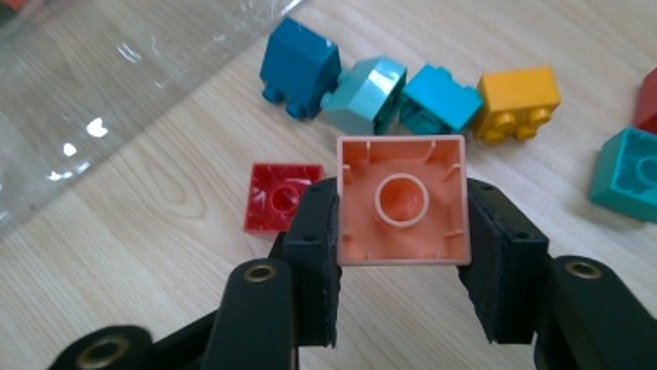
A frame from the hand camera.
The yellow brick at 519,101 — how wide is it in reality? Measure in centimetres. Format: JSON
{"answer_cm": 3.3}
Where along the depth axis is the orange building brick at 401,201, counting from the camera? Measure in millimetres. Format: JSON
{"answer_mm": 99}
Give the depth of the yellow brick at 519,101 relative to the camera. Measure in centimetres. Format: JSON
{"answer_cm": 16.1}
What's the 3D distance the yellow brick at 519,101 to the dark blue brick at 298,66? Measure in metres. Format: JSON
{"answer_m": 0.101}
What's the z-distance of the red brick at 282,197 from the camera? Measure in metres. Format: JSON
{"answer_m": 0.167}
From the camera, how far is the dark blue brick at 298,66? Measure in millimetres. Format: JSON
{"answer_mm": 177}
